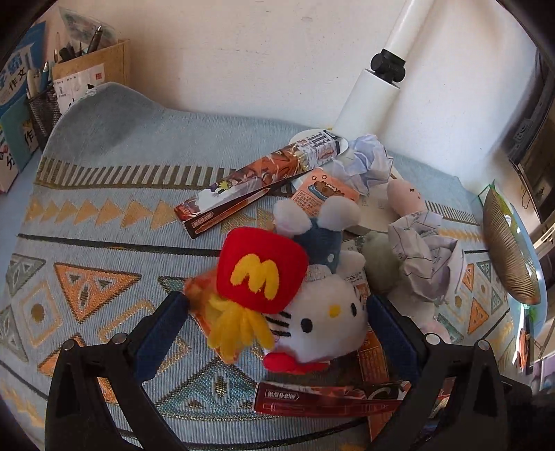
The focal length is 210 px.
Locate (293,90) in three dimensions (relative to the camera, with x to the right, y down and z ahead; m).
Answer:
(0.023, -0.171, 0.220)

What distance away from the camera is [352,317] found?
0.292ft

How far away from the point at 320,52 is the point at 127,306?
297 millimetres

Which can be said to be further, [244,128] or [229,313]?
[244,128]

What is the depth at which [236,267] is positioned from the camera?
0.275 ft

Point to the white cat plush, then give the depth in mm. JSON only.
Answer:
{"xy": [323, 323], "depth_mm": 84}

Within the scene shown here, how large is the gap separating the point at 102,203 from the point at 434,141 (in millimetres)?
462

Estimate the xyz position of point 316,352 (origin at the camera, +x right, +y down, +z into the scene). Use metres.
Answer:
(0.018, 0.053, 0.082)

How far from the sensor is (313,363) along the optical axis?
0.275ft

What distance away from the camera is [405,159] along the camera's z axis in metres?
0.298

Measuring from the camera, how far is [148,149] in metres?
0.177

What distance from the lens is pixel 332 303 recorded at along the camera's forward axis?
88 millimetres

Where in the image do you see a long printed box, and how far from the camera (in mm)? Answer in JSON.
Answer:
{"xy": [257, 182], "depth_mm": 147}

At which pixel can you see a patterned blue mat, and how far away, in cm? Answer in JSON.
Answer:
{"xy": [114, 194], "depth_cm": 14.1}

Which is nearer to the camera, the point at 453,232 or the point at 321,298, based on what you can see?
the point at 321,298

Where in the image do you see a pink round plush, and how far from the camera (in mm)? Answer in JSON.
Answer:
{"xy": [404, 194], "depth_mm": 154}

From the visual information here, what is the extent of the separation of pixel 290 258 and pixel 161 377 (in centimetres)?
9.8

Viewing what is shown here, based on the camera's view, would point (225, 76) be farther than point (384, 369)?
Yes

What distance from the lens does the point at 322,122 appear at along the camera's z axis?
259 mm

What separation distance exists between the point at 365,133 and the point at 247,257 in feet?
0.606

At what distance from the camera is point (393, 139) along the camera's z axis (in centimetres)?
27.9

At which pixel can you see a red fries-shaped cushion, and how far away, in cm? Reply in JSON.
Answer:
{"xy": [262, 269], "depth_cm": 8.2}

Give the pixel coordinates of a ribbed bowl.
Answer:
(508, 246)
